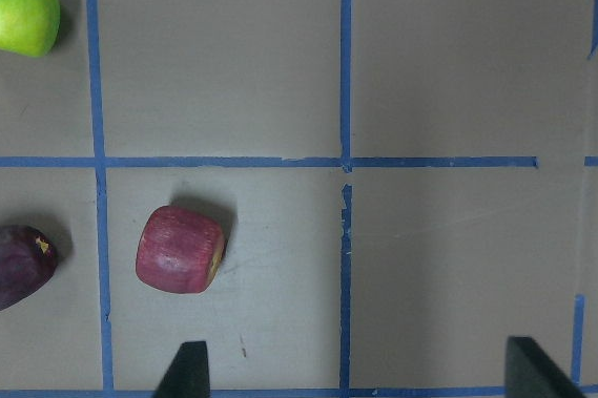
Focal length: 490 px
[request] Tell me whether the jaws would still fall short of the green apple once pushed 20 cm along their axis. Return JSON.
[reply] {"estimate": true}
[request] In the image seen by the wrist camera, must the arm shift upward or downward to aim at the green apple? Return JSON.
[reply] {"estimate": "up"}
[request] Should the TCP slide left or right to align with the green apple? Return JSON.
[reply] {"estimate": "left"}
